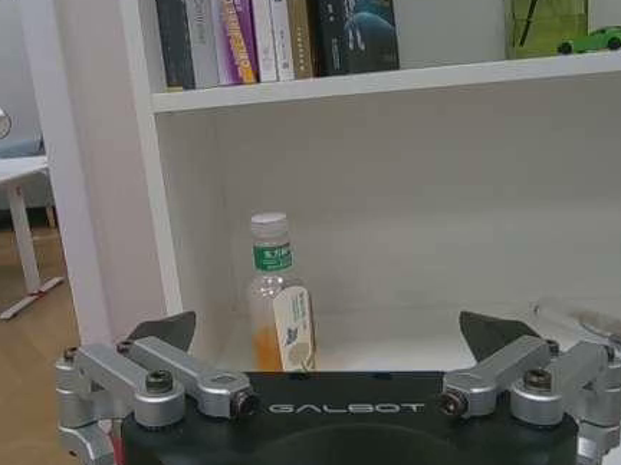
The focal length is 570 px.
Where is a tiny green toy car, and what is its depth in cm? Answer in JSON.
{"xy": [608, 38], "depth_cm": 53.5}
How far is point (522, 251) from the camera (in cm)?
79.9
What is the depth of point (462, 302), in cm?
82.5
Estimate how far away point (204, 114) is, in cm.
75.5
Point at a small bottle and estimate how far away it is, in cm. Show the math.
Pixel: (276, 293)
Edge pixels: (247, 295), (304, 289)
Size in pixels = √((304 − 247)² + (295 − 289)²) = 57 px
Actual size ≈ 6.3 cm
Depth = focal length × actual size ÷ size in pixels = 570 × 6.3 ÷ 57 = 63.0 cm
